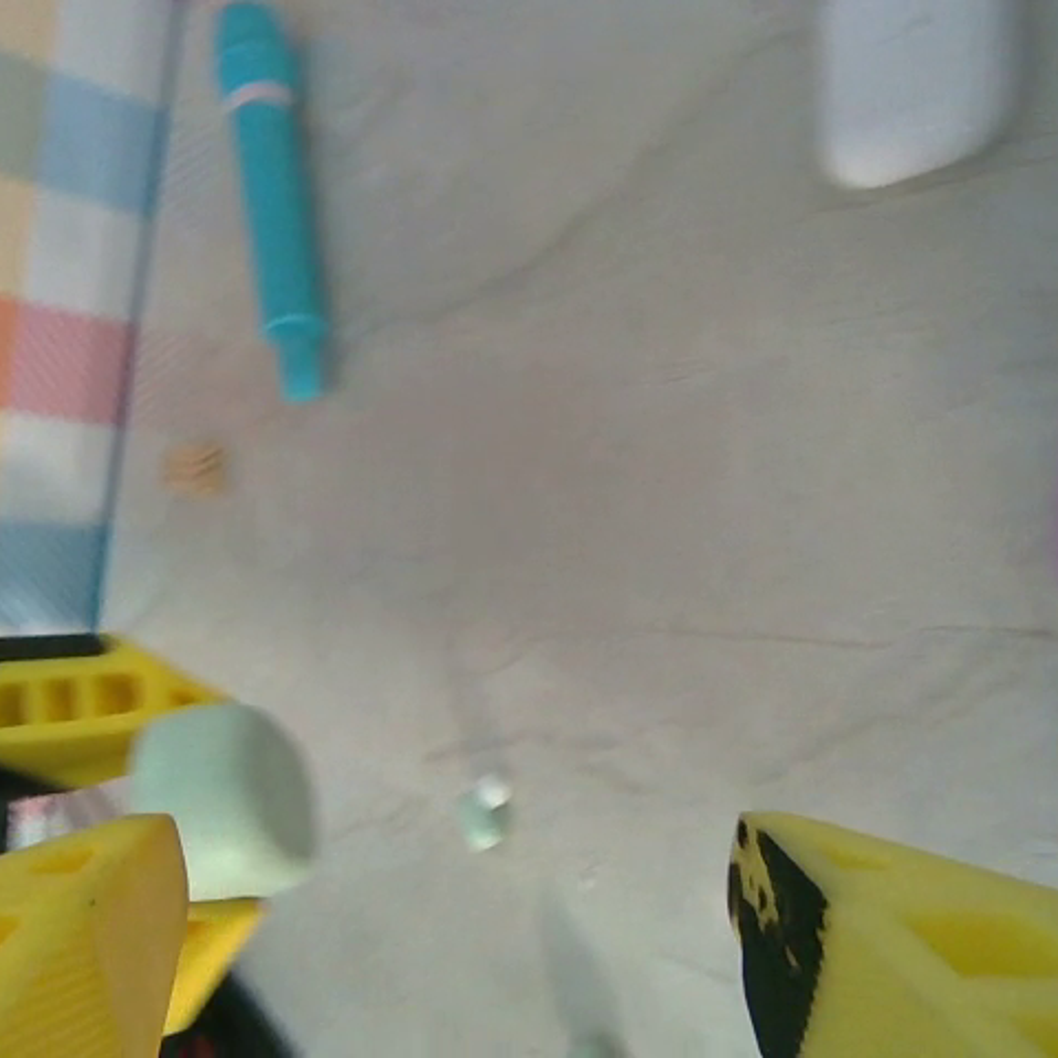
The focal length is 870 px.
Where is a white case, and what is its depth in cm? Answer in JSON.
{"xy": [918, 84], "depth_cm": 20.6}
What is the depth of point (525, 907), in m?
0.312
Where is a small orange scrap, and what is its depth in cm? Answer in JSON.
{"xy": [197, 466], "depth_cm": 53.8}
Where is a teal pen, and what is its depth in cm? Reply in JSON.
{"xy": [272, 188], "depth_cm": 44.9}
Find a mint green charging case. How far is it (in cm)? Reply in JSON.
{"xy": [219, 799], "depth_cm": 17.5}
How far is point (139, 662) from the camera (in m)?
0.205
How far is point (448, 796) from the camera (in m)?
0.349
